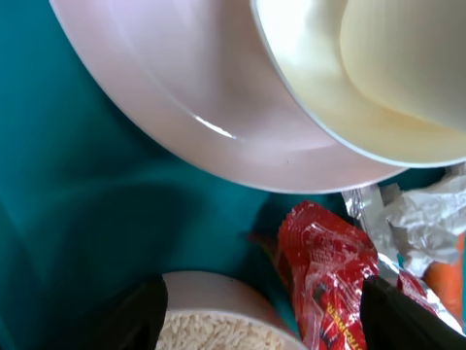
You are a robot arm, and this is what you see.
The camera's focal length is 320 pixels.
Work out how far the white plate seen at x=172, y=53 is from the camera's viewpoint.
(a) 7.2 centimeters
(b) 4.2 centimeters
(c) 12.1 centimeters
(d) 20.5 centimeters
Answer: (c)
how much up/down does the arm need to go, in the end effector's frame, to face the bowl seen at x=396, y=139 straight on
(a) 3.5 centimeters down
(b) 3.5 centimeters up
Answer: (b)
From the jaws, how far left or right is the bowl seen at x=396, y=139?
(a) 4.7 centimeters to the right
(b) 4.7 centimeters to the left
Answer: (a)
gripper pushed 6 centimeters where it points... still short of the carrot seen at x=444, y=273?
(a) Yes
(b) No
Answer: (b)
Tell me how far into the scene the bowl seen at x=396, y=139 sits, measured from the camera.
(a) 4.4 centimeters
(b) 7.0 centimeters
(c) 10.9 centimeters
Answer: (c)
In the wrist cam view, is the white plate seen at x=172, y=53 up or down from where the gripper points, and by how much?
(a) 6.1 centimeters up
(b) 6.1 centimeters down
Answer: (a)
How far does the white plate seen at x=172, y=53 sit to either side of the jaws?
(a) 3.5 centimeters to the left
(b) 3.5 centimeters to the right
Answer: (a)
